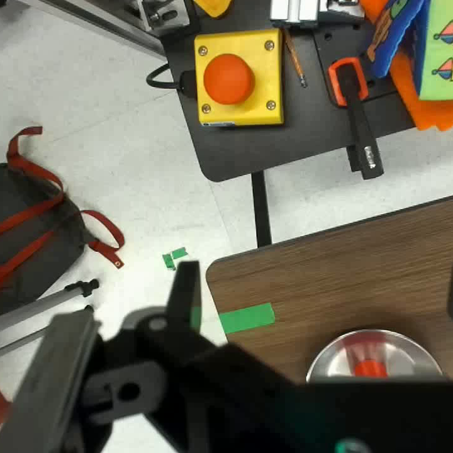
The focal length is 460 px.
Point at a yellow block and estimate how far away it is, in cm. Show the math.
Pixel: (246, 44)
Endpoints: (237, 32), (242, 125)
Apparent size = √((242 - 237)² + (125 - 32)²) = 93 px
True size ≈ 9.1 cm
Depth = focal length · true size / apparent size = 460 · 9.1 / 93 = 45.0 cm
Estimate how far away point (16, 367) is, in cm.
142.0
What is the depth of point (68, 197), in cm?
128.4
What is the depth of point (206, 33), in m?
0.493
